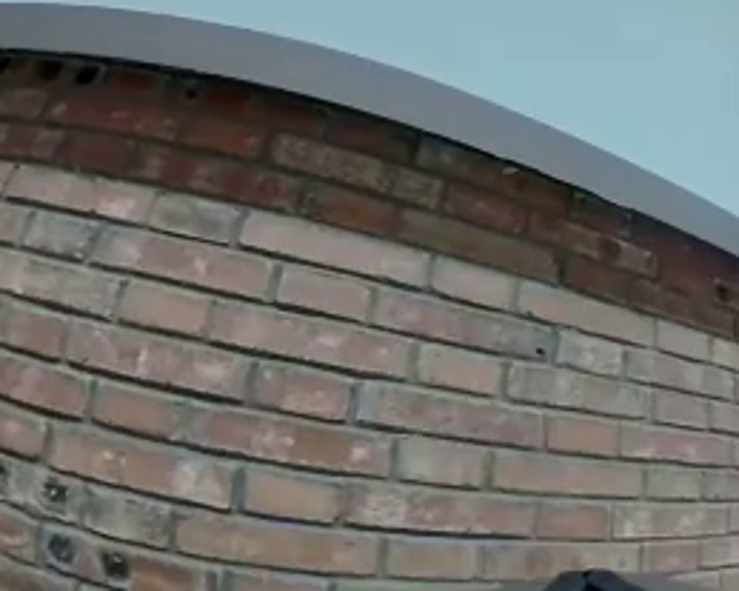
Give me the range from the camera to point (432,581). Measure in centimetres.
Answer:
~45.6 cm
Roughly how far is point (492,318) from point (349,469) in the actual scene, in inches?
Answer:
~10.0 in
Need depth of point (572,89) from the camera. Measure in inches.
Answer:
~19.0 in
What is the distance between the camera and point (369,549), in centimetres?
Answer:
~46.8 cm
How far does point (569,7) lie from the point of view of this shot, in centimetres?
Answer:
~52.4 cm
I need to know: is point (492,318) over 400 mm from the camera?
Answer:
yes
